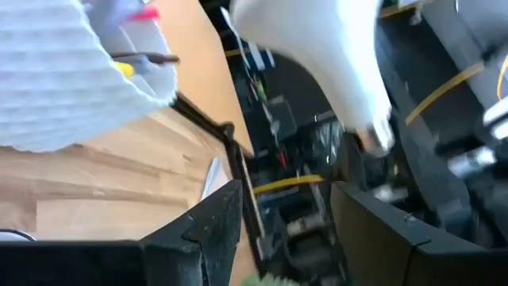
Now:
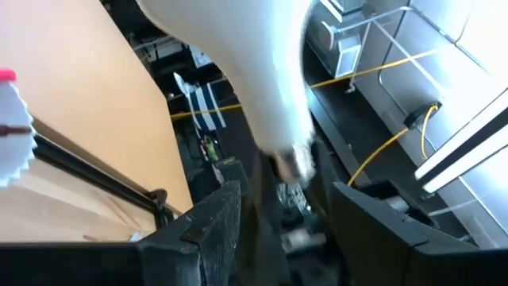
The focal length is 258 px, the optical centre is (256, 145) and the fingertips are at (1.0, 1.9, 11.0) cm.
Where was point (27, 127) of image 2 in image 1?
[177, 57]
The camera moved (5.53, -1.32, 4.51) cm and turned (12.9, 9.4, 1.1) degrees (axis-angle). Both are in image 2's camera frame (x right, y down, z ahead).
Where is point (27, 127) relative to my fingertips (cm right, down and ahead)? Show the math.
Same point in image 1: (177, 57)
Lens distortion: small
With the camera's turn undone = (177, 57) rotated by (-12.9, -9.4, -1.1) degrees = (132, 117)
Disparity in x = 132 - 27 = 105 px
Pixels from centre = 132 - 256 = -124 px
Depth = (focal length * move right - pixels from centre * move ahead) / disparity = (258 * 5.53 - (-124) * 4.51) / 105 = (1426.74 - (-559.24)) / 105 = 1985.98 / 105 = 18.9 cm
Right of the camera: about -17.0 cm
Down from the camera: about -1.4 cm
Offset = (right, down, depth) - fingertips = (-17.0, -1.4, 18.9) - (1.0, 1.9, 11.0) = (-18.0, -3.3, 7.9) cm
Would closing now pinch that exact spot? no
